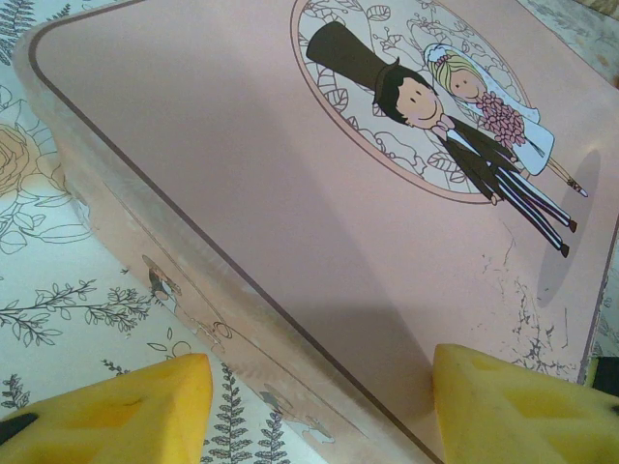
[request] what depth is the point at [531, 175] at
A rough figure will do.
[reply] about 15 centimeters
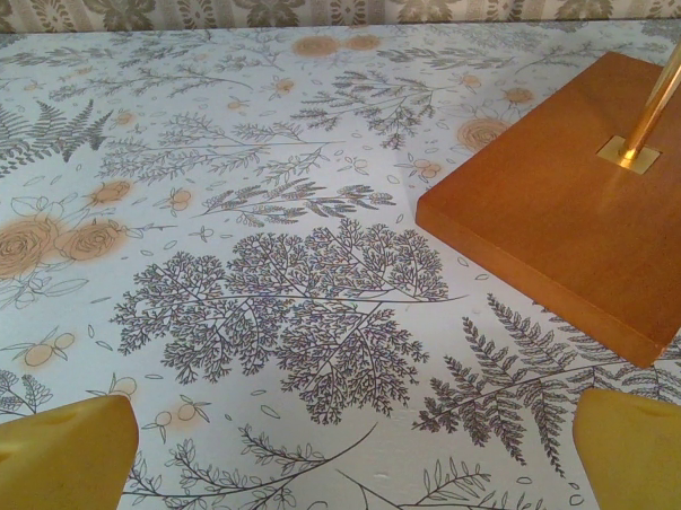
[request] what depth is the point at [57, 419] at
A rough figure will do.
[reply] about 8 centimeters
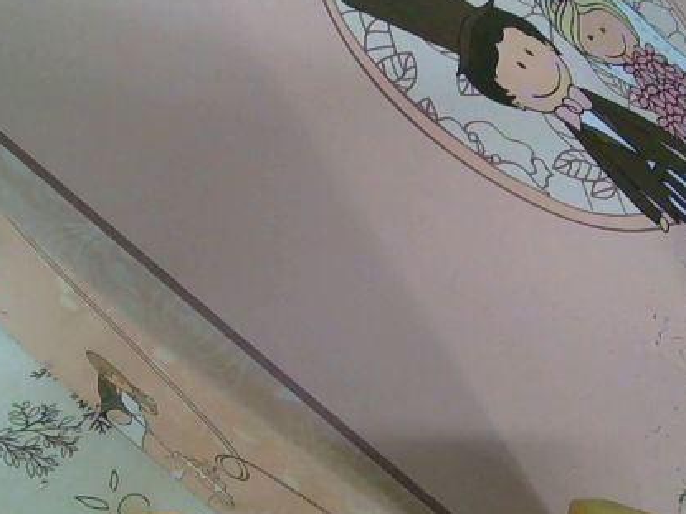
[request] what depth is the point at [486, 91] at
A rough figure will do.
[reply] about 13 centimeters
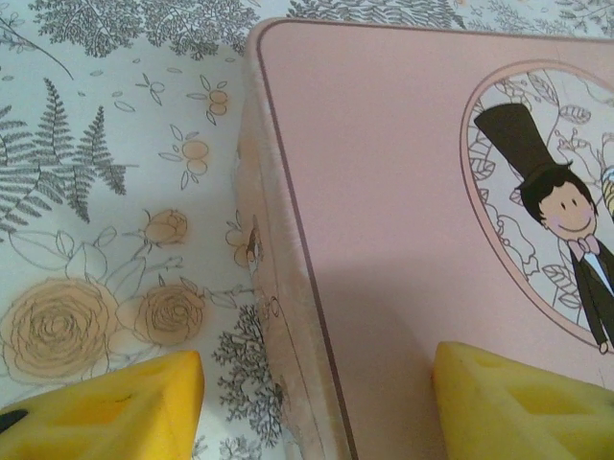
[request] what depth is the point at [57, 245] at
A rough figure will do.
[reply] about 16 centimeters
